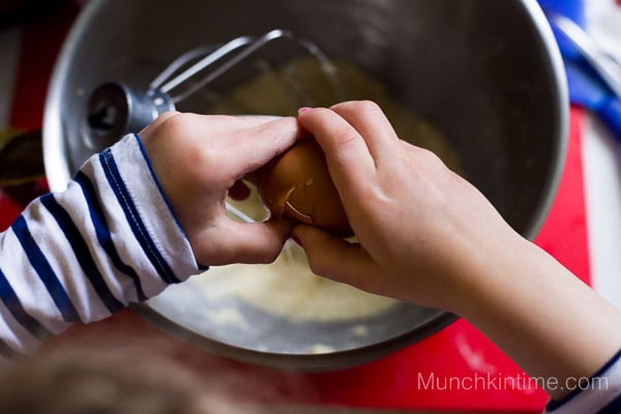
the mixer beater near (186, 83) measured width ... 107 mm
larger camera distance the mixer beater near (186, 83) or the brown egg ... the mixer beater
